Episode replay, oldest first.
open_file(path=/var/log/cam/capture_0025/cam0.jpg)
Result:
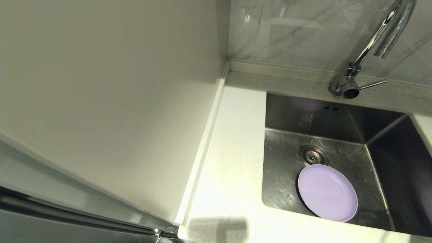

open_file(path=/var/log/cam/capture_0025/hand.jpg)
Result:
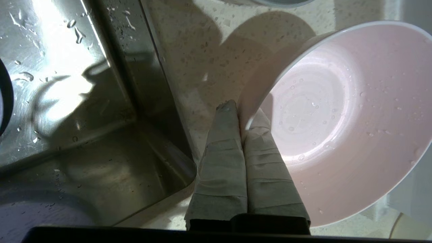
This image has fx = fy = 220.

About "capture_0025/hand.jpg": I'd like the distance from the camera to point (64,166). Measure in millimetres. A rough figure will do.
297 mm

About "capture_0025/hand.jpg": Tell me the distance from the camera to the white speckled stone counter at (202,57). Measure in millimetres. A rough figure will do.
164 mm

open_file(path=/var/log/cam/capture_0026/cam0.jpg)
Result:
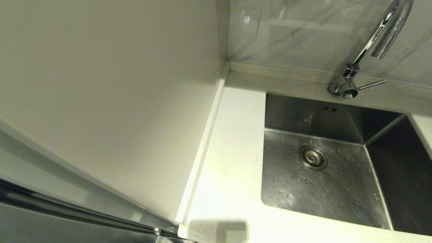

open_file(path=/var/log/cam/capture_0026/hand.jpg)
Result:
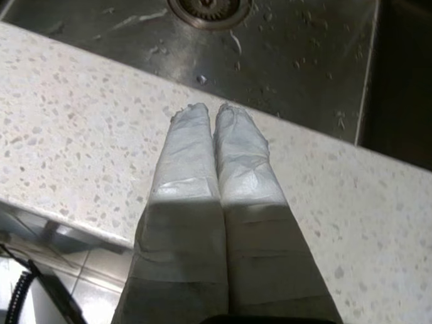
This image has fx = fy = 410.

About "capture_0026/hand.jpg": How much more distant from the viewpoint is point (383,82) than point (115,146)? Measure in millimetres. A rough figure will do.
306 mm

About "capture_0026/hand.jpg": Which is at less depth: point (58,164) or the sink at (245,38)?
point (58,164)

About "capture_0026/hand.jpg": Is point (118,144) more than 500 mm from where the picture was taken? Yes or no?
no

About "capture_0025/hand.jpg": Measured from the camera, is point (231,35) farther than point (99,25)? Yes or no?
no

